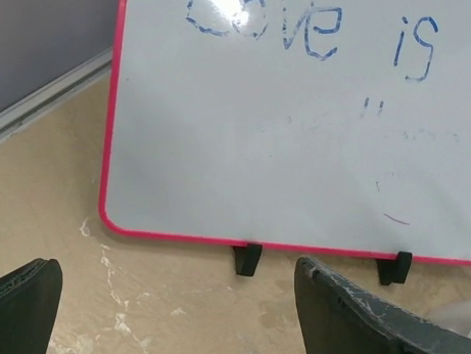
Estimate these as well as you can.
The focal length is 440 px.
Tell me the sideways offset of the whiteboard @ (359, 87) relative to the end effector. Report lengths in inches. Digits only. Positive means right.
5.2

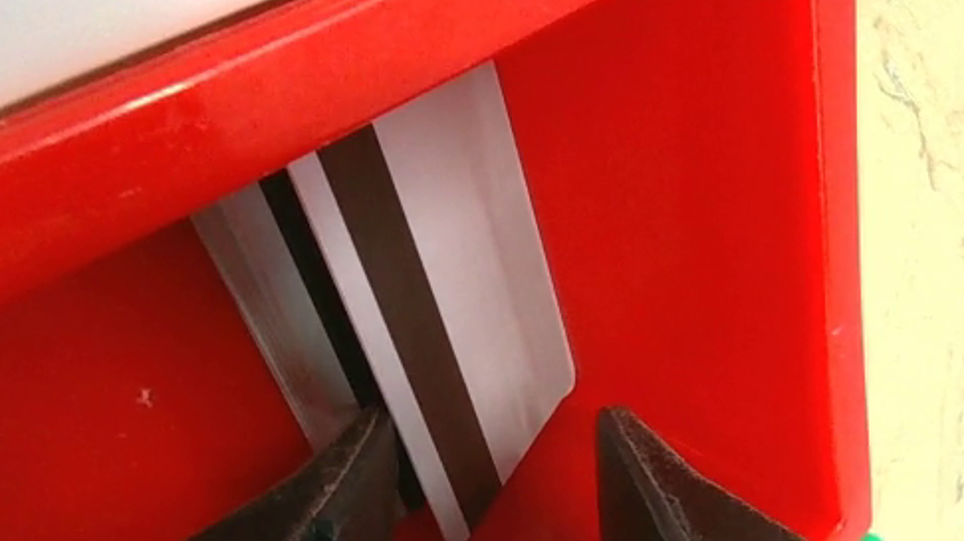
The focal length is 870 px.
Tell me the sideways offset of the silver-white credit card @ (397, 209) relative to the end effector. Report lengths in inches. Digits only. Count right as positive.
-0.6

